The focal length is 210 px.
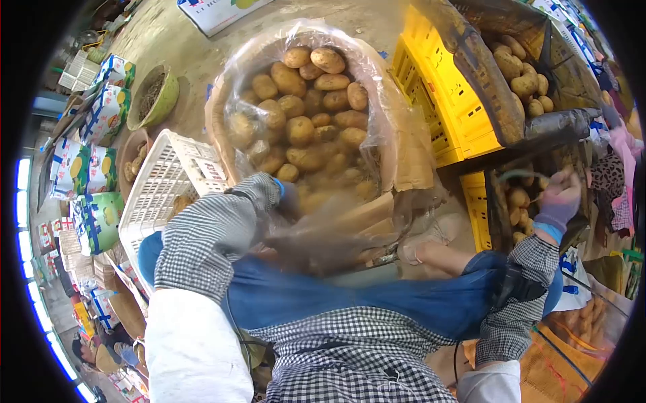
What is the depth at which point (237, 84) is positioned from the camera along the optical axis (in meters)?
0.433

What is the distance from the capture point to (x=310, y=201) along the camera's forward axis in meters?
0.576

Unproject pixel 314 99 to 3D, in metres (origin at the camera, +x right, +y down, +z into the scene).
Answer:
(-0.062, -0.303, 0.562)

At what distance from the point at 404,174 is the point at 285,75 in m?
0.414

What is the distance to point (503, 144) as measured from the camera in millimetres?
260

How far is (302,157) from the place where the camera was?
0.564 metres

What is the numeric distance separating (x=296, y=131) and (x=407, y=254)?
481 mm

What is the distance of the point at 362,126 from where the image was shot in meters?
0.525

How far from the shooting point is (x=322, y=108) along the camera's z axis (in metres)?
0.582

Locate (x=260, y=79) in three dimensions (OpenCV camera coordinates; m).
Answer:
(-0.205, -0.335, 0.472)

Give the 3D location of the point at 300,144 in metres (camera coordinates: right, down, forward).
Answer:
(-0.093, -0.153, 0.540)

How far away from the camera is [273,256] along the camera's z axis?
0.454 meters

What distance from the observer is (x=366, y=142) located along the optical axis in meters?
0.472

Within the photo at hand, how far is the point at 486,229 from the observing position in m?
0.561

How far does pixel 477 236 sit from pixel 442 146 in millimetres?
385

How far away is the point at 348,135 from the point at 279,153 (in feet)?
0.674

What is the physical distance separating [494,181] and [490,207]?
0.090 meters
